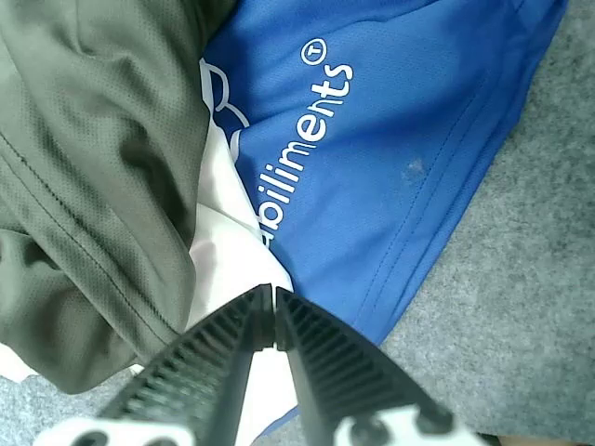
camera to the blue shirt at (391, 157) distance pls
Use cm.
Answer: 20.1 cm
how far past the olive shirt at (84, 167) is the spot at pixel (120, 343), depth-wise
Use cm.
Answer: 3.9 cm
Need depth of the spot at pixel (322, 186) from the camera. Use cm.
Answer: 21.1 cm
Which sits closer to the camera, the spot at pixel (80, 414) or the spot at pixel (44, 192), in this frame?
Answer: the spot at pixel (44, 192)
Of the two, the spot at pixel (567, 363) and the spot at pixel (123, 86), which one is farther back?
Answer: the spot at pixel (567, 363)
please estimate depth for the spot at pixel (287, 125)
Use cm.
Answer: 19.6 cm
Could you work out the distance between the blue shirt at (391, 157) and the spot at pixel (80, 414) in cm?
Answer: 24.6 cm
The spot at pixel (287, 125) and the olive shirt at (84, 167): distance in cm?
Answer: 8.8 cm
